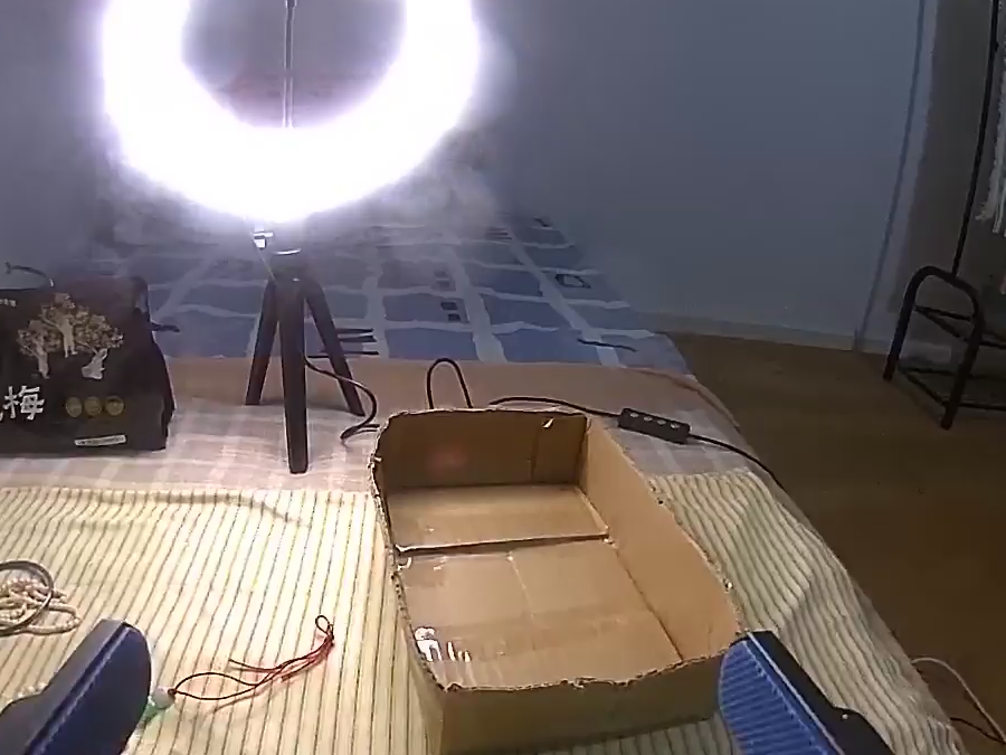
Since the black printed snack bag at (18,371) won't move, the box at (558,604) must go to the left in the image to meet it.
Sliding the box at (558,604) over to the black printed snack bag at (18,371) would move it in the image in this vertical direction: up.
